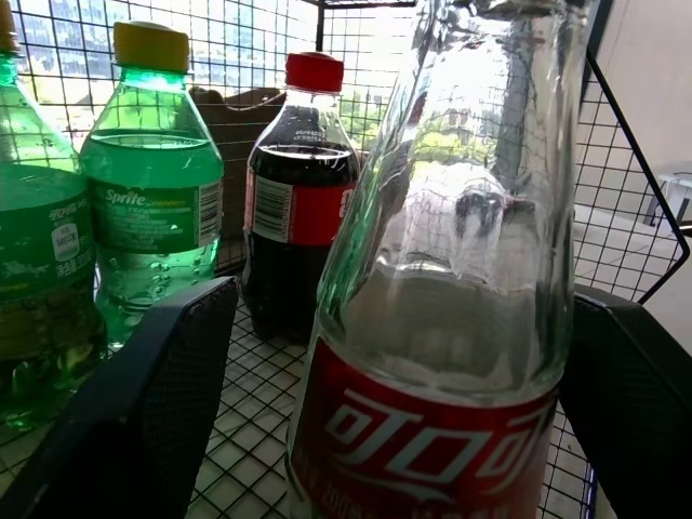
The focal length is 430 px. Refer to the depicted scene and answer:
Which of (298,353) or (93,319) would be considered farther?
(298,353)

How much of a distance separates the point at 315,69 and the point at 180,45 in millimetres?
63

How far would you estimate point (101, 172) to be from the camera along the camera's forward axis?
0.17m

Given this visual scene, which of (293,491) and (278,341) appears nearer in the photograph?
(293,491)

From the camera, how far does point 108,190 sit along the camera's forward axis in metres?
0.17

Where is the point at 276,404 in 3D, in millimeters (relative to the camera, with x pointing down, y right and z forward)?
(70, -35, 208)

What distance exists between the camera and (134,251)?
7.29 inches

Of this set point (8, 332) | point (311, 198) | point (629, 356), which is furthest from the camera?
point (311, 198)

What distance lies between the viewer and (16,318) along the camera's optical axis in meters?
0.15

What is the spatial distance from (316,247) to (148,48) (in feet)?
0.38

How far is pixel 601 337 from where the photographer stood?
71 mm

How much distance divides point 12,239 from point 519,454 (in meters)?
0.16

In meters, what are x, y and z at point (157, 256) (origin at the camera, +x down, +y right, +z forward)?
(-0.002, -0.084, 0.188)

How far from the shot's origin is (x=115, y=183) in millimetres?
174

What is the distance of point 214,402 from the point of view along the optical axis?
0.08m

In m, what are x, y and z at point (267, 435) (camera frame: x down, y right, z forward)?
(0.077, -0.036, 0.190)

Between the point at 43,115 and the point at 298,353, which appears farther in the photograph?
the point at 298,353

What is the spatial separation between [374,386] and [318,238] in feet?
0.52

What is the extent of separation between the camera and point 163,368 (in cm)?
6.2

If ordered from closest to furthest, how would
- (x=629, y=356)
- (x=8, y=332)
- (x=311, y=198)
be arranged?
(x=629, y=356), (x=8, y=332), (x=311, y=198)

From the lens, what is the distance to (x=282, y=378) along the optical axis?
226 mm

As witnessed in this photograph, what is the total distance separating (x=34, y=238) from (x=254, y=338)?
0.13 m

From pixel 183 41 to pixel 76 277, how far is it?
0.11 meters
